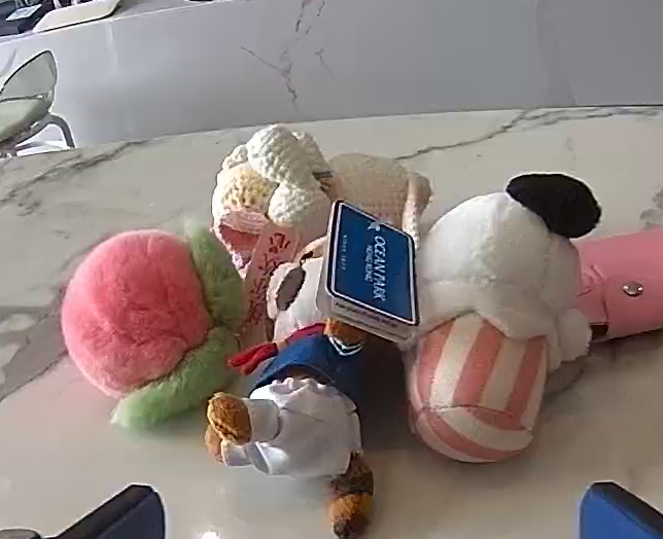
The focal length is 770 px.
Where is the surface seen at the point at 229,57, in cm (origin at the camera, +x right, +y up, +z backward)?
(-22.6, 46.6, -163.6)

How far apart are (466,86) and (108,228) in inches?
49.00

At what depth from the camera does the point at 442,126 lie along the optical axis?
1.986ft

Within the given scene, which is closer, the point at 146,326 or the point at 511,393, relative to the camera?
the point at 511,393

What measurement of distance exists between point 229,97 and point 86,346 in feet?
4.607

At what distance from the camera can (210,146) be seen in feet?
2.074

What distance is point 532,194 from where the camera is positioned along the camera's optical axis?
310 millimetres

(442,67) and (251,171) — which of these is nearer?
(251,171)

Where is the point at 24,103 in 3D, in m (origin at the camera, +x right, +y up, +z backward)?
(-0.633, 0.346, -1.473)

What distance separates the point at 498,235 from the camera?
304mm

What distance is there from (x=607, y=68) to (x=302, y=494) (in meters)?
1.508

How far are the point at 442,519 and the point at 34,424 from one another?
0.213m

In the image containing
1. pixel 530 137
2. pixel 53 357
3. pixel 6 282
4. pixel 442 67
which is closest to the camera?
pixel 53 357

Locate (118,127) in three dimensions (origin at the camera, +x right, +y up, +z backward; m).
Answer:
(-0.498, 0.336, -1.737)

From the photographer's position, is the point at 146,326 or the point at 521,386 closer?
the point at 521,386

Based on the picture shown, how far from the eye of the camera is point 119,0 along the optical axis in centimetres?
170.5

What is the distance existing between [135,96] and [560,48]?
950 mm

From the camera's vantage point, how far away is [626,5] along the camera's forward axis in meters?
1.497

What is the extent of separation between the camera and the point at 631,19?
151.2cm

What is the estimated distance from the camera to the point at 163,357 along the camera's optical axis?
343 mm

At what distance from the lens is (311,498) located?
0.310 meters

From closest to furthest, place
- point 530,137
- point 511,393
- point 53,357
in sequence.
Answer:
point 511,393 < point 53,357 < point 530,137

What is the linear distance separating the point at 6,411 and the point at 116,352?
0.091 meters
